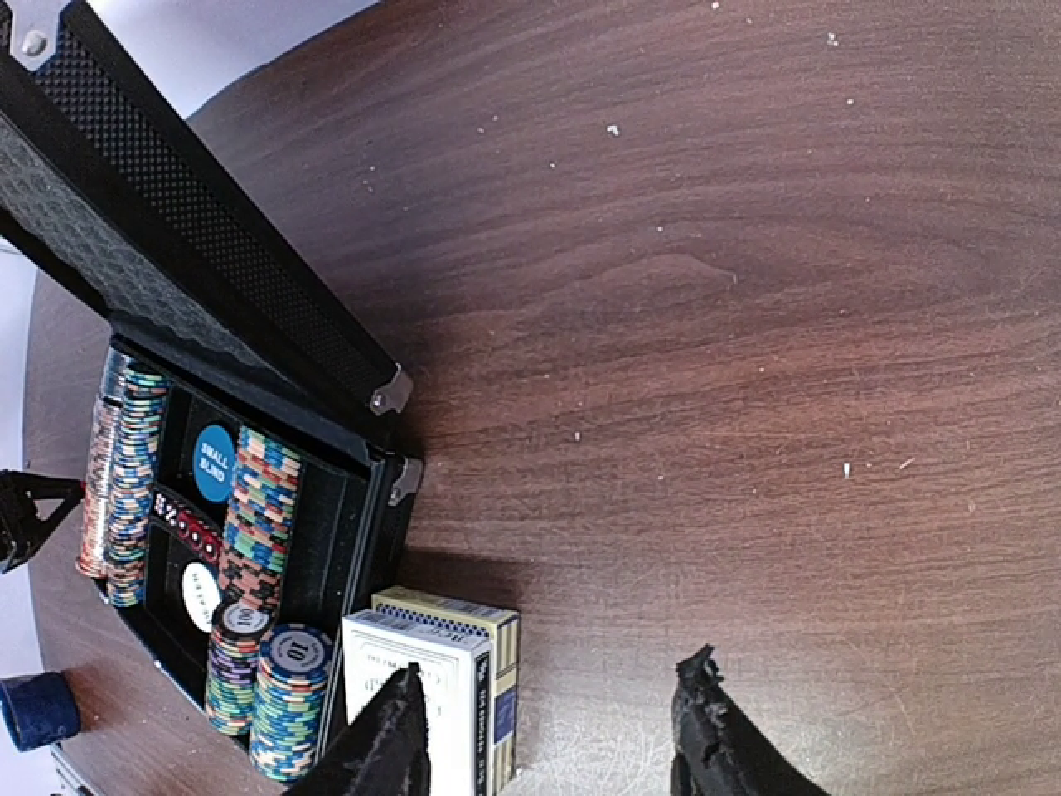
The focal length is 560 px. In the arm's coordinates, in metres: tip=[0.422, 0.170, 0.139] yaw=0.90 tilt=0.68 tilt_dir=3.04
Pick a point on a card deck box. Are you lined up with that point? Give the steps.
Card deck box: at (435, 672)
Where the gripper would land if lowered vertically: (677, 577)
Offset right in the picture ≈ -0.085 m
Offset up in the picture ≈ -0.037 m
Picture right, in the arm's axes = (cos(yaw), sin(yaw)) = (cos(0.90), sin(0.90)) = (0.622, 0.783)
Picture up, in the arm's axes = (-sin(yaw), cos(yaw)) = (-0.783, 0.622)
Move = offset right × picture right + offset up × picture up = -0.085 × (0.622, 0.783) + (-0.037) × (-0.783, 0.622) = (-0.024, -0.090) m
New position = tip + move = (0.422, 0.170) + (-0.024, -0.090) = (0.398, 0.080) m
Distance to move = √((-0.024)² + (-0.090)²) = 0.093 m
Lined up (within 0.02 m)? 0.093 ≥ 0.02, so no
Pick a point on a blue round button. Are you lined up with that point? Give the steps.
Blue round button: at (213, 463)
Where the gripper would land if lowered vertically: (677, 577)
Offset right in the picture ≈ -0.270 m
Offset up in the picture ≈ 0.046 m
Picture right, in the arm's axes = (cos(yaw), sin(yaw)) = (cos(0.90), sin(0.90)) = (0.622, 0.783)
Picture up, in the arm's axes = (-sin(yaw), cos(yaw)) = (-0.783, 0.622)
Move = offset right × picture right + offset up × picture up = -0.270 × (0.622, 0.783) + 0.046 × (-0.783, 0.622) = (-0.204, -0.183) m
New position = tip + move = (0.422, 0.170) + (-0.204, -0.183) = (0.218, -0.013) m
Distance to move = √((-0.204)² + (-0.183)²) = 0.274 m
Lined up (within 0.02 m)? 0.274 ≥ 0.02, so no
